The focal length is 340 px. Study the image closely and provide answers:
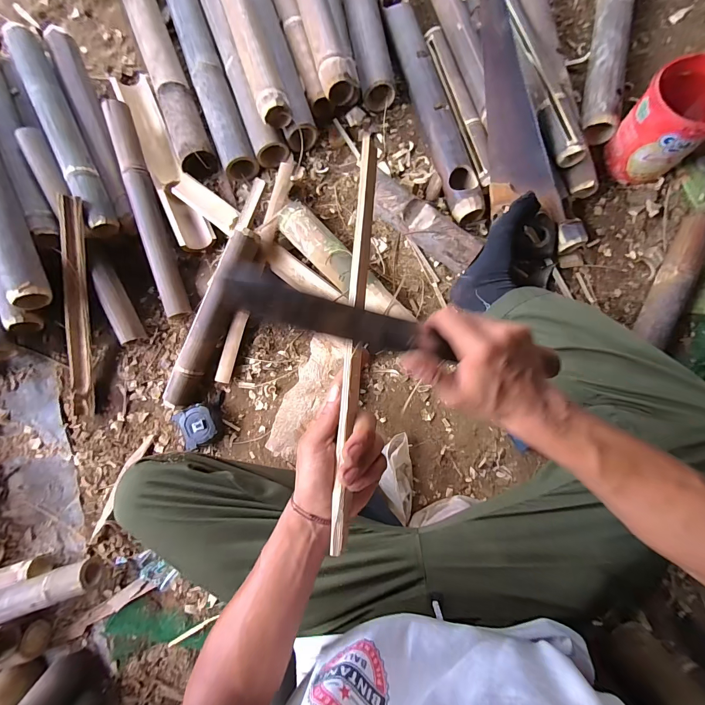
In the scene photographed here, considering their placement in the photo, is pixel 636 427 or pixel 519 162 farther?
pixel 519 162

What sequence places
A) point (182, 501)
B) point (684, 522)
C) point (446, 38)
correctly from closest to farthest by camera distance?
1. point (684, 522)
2. point (182, 501)
3. point (446, 38)

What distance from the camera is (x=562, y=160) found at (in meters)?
0.646

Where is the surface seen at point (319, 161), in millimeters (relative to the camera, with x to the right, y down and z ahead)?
(-75, -430, 763)

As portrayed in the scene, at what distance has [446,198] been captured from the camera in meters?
0.695

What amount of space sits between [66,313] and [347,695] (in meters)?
0.783

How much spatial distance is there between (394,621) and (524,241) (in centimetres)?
70.2

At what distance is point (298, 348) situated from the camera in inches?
28.54

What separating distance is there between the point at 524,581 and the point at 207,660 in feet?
1.144

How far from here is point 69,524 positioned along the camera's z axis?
0.693 m

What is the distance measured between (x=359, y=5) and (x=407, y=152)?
0.317 metres

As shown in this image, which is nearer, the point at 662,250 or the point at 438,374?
the point at 438,374

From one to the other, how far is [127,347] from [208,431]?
10.38 inches

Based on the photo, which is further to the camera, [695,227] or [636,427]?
[695,227]

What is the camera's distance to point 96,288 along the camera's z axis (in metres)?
0.683

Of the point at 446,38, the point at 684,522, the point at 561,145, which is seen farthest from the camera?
the point at 446,38

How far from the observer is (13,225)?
63.3 cm

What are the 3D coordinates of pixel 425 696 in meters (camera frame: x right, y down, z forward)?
(0.062, 0.293, 0.288)

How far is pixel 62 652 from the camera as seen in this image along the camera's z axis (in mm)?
646

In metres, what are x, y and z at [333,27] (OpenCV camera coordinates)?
(-0.039, -0.675, 0.705)

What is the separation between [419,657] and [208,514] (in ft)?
0.941

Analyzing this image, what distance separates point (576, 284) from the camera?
695mm

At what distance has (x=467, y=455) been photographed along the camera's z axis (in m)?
0.674
